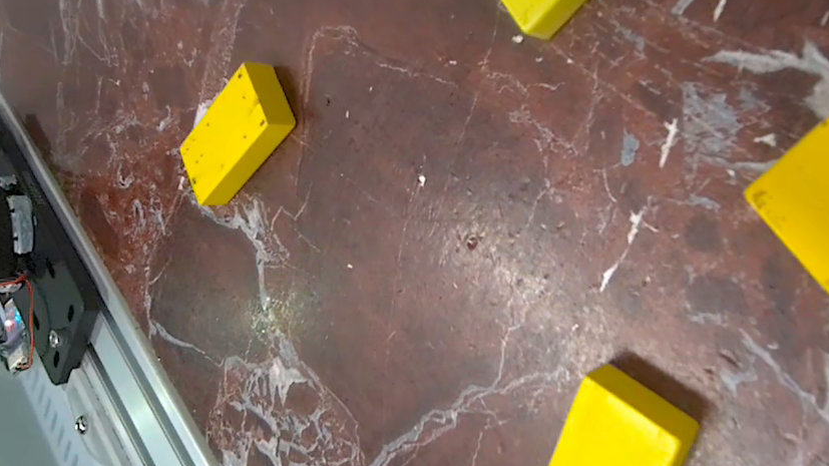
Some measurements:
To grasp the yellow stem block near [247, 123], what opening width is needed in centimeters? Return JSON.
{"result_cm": 3.4}

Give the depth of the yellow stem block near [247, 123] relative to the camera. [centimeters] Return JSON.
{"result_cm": 28.1}

